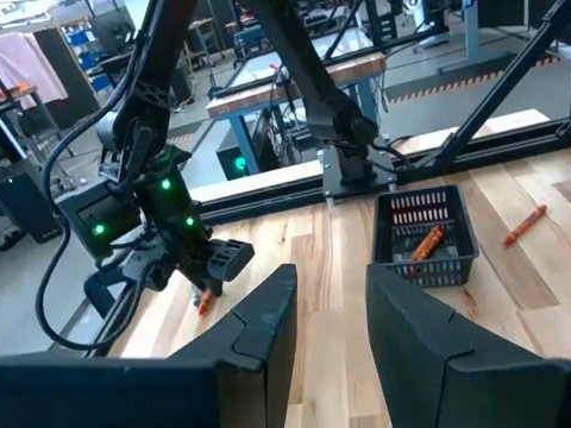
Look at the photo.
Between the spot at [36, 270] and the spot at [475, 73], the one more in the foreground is the spot at [36, 270].
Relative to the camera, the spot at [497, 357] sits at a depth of 6 centimeters.
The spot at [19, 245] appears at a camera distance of 341 centimeters.
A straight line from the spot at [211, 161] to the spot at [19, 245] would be 181 centimeters long.
